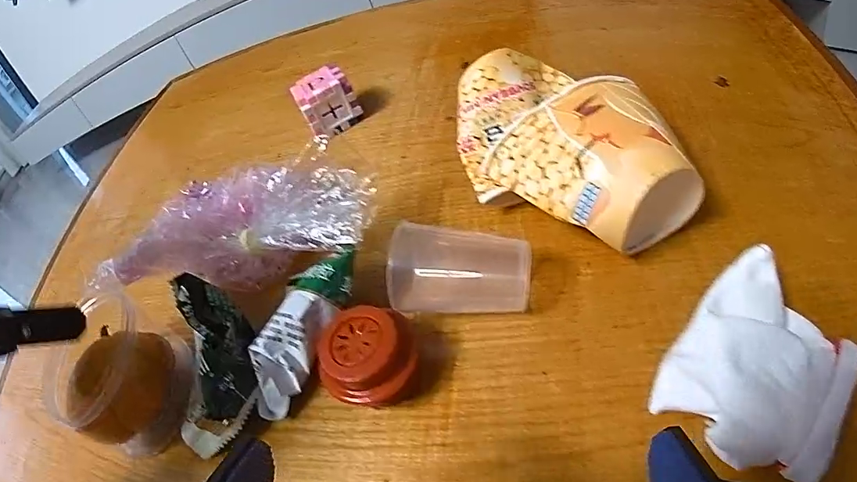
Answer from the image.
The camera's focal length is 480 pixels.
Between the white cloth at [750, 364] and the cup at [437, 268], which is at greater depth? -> the cup
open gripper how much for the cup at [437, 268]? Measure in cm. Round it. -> 3cm
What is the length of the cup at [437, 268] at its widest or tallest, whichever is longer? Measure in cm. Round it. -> 6cm
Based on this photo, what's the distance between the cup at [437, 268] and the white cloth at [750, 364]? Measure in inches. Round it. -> 5in
